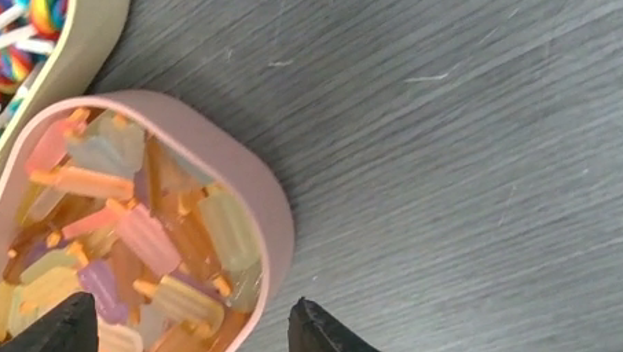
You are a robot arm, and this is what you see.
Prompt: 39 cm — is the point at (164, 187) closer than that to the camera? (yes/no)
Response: Yes

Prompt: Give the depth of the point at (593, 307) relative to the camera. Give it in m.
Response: Estimated at 0.205 m.

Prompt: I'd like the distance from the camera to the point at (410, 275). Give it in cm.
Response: Close to 21.6 cm.

